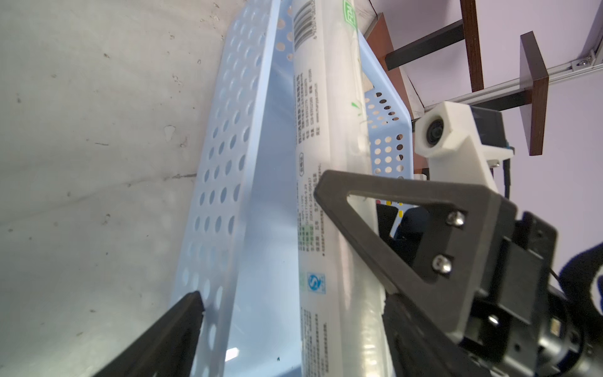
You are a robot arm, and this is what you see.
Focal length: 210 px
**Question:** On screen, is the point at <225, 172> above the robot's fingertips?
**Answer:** yes

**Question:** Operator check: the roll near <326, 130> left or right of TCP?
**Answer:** right

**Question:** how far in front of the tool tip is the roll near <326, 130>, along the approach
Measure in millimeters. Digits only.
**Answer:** 58

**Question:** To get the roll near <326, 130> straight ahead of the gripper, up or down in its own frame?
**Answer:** up

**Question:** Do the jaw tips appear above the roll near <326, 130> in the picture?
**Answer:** no

